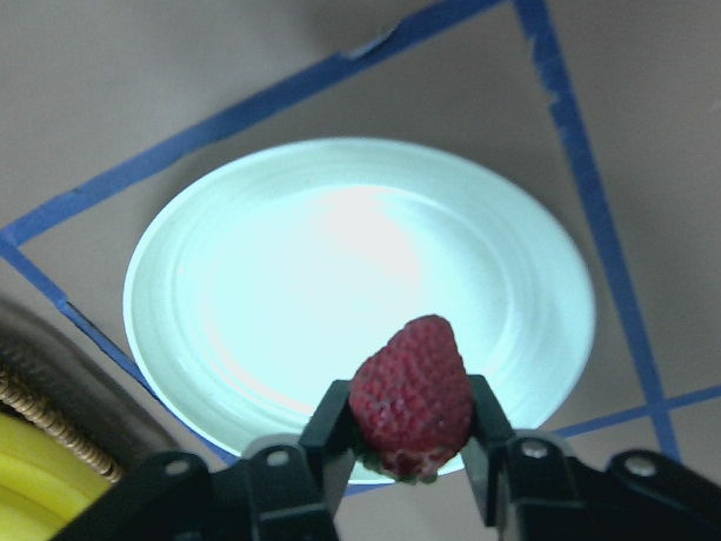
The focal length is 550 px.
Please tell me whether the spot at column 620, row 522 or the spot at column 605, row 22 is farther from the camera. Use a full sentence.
Between the spot at column 620, row 522 and the spot at column 605, row 22, the object deeper in the scene is the spot at column 605, row 22.

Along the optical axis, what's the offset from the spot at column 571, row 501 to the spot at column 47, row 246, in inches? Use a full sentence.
The distance from the camera to the spot at column 47, row 246 minus the distance to the spot at column 571, row 501 comes out to 6.0 inches.

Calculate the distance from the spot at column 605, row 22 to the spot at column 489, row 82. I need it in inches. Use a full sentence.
Measured point to point, the spot at column 605, row 22 and the spot at column 489, row 82 are 1.6 inches apart.

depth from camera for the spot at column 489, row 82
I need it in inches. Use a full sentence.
The camera is separated from the spot at column 489, row 82 by 7.6 inches.

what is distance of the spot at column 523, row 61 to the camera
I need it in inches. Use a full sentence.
In camera coordinates, the spot at column 523, row 61 has a depth of 7.4 inches.

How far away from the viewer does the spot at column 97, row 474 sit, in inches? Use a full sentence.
The distance between the lens and the spot at column 97, row 474 is 11.7 inches.

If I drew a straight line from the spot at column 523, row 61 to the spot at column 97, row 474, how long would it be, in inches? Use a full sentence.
The 3D distance between the spot at column 523, row 61 and the spot at column 97, row 474 comes to 11.4 inches.

